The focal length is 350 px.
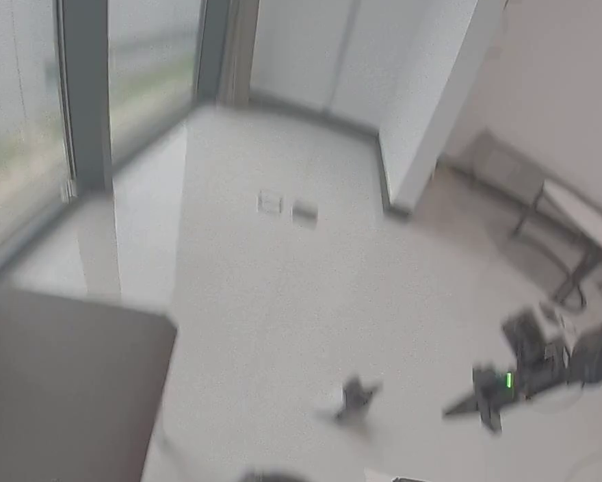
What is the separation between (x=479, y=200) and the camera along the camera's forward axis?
2688 millimetres

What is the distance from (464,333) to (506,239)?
1.215 meters

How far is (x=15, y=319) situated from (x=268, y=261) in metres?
1.008

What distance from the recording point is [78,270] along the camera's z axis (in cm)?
103.0

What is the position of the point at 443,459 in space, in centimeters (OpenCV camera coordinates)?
(45.5, 61.2, 91.7)

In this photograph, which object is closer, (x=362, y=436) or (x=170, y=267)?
(x=362, y=436)

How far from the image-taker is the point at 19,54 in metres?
0.852

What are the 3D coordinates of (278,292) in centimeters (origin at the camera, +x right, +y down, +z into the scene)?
(-7.5, 17.9, 123.7)

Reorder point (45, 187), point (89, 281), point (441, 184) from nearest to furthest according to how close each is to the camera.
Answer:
1. point (89, 281)
2. point (45, 187)
3. point (441, 184)

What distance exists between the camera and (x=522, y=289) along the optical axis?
6.174 ft

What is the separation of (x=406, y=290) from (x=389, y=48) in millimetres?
1948

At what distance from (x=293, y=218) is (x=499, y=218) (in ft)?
5.721

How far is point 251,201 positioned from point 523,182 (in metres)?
2.253

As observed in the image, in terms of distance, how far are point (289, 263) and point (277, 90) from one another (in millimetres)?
1950

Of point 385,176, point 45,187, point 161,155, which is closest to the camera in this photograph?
point 45,187

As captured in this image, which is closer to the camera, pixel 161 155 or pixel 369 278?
pixel 369 278

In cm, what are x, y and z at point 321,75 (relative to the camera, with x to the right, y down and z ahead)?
(19.6, -127.8, 273.7)

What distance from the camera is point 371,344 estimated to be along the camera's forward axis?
46.73 inches

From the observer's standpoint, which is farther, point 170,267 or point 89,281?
point 170,267

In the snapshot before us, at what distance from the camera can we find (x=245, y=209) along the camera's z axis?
159.0 cm

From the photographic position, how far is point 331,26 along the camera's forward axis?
8.268 feet

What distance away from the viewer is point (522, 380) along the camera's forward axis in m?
0.466

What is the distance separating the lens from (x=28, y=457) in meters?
0.259
